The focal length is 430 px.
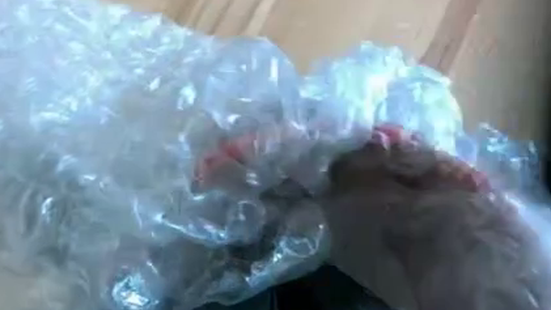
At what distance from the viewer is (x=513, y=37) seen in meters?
0.227

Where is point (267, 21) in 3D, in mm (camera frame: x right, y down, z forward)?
(-4, -60, 198)

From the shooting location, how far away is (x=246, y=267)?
82mm

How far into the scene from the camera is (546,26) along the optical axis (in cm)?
23.3

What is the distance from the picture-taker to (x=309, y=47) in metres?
0.199

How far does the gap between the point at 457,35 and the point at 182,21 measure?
13.4 centimetres

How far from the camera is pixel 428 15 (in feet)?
0.716

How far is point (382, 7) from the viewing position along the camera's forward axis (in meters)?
0.213

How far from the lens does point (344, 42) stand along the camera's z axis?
20.4 centimetres

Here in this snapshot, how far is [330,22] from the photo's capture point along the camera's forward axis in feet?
0.672

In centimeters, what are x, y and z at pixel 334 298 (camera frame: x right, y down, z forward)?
(1.0, 2.4, 7.1)

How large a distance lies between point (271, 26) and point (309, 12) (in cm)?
2.0
